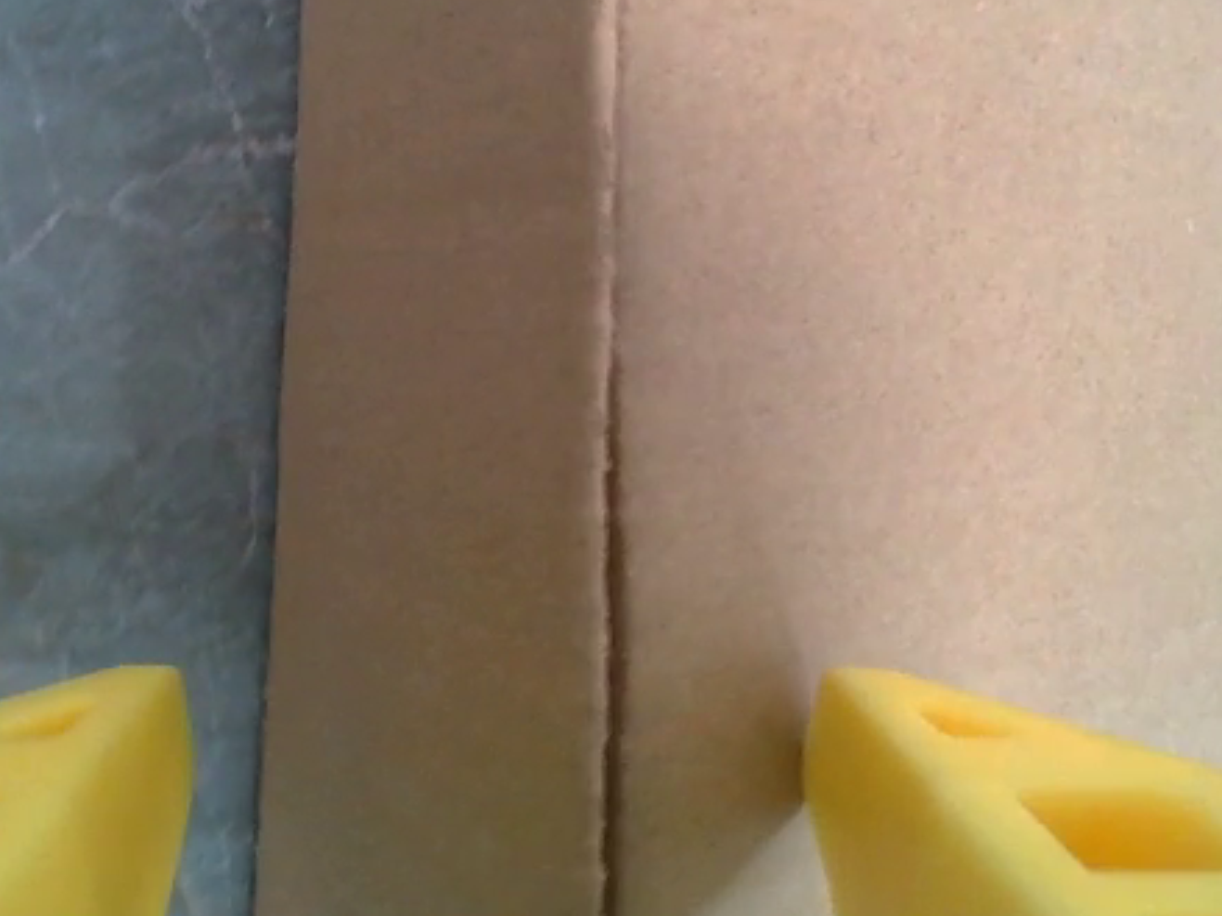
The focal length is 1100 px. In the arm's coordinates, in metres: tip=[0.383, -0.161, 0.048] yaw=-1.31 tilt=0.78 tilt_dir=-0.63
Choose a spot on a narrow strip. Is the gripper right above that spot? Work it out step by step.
Narrow strip: pixel (446, 341)
Spot straight below the gripper: (498, 719)
Offset right in the image ≈ -0.001 m
Offset up in the image ≈ 0.032 m
Image right, in the arm's axes = (cos(yaw), sin(yaw)) = (cos(-1.31), sin(-1.31)) = (0.258, -0.966)
Image up, in the arm's axes = (-sin(yaw), cos(yaw)) = (0.966, 0.258)
Move = offset right * image right + offset up * image up = -0.001 * (0.258, -0.966) + 0.032 * (0.966, 0.258) = (0.031, 0.009) m
Target = tip + move = (0.383, -0.161) + (0.031, 0.009) = (0.414, -0.152) m
Length of the move = sqrt(0.031^2 + 0.009^2) = 0.032 m
Lined up (within 0.02 m)? 0.032 >= 0.02, so no
